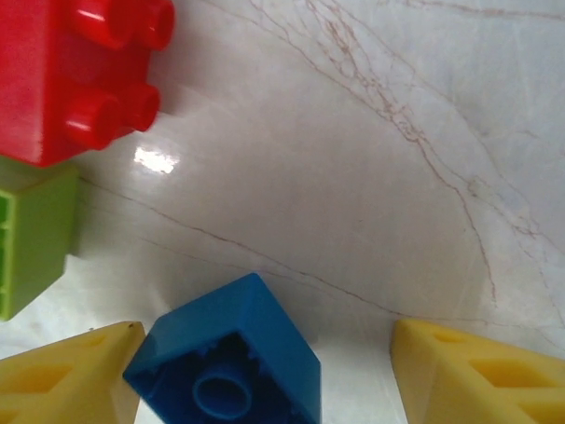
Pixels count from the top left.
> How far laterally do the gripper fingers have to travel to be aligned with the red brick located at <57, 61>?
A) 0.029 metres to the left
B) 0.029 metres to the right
A)
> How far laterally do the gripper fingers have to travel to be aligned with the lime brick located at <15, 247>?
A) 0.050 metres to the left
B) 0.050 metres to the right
A)
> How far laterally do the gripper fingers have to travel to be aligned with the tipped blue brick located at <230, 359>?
0.008 metres to the left.
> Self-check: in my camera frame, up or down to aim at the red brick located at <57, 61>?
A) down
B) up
B)
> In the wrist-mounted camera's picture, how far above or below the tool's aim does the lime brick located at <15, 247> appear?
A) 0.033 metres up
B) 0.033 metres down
A)
